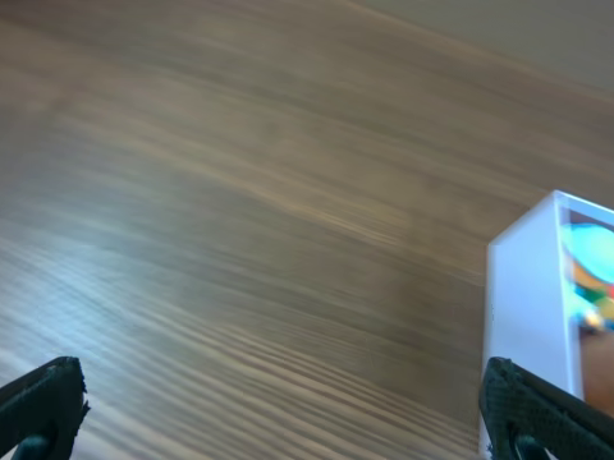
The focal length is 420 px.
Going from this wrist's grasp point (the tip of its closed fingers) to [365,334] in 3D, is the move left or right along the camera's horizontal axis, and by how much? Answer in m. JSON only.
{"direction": "right", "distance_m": 0.052}

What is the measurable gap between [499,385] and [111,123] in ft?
1.317

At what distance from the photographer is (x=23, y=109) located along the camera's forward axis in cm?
37.6

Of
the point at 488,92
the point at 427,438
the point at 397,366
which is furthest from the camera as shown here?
the point at 488,92

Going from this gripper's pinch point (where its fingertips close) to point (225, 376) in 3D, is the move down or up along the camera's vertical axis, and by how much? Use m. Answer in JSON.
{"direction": "down", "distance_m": 0.071}

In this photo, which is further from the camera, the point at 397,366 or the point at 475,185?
the point at 475,185

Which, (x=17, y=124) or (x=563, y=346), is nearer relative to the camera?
(x=563, y=346)

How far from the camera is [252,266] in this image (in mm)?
344

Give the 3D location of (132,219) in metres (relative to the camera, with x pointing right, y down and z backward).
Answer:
(-0.147, -0.009, -0.342)

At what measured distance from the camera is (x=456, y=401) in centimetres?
32.2

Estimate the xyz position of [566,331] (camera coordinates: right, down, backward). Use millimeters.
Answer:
(163, 64, -268)

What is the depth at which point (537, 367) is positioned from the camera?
28.3 cm

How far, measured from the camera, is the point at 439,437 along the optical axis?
1.002ft

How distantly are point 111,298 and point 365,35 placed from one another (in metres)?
0.455

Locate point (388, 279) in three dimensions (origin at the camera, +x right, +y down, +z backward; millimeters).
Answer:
(70, 43, -366)

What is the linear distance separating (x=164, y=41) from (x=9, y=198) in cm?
24.9

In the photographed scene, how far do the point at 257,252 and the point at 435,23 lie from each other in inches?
17.62

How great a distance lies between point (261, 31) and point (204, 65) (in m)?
0.102

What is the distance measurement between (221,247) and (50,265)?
0.132 meters

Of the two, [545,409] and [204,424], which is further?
[204,424]

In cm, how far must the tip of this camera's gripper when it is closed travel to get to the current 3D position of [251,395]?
21.6

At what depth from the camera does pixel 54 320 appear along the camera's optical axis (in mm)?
287

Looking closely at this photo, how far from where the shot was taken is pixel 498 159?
1.571 ft

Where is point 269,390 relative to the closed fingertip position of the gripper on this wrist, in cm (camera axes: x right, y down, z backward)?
(-2.1, 8.1, -20.1)

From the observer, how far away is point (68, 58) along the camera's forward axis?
0.422m

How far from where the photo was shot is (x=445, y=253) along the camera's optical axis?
393 millimetres

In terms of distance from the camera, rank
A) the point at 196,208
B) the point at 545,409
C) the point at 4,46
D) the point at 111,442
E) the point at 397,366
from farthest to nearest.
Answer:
1. the point at 4,46
2. the point at 196,208
3. the point at 397,366
4. the point at 111,442
5. the point at 545,409
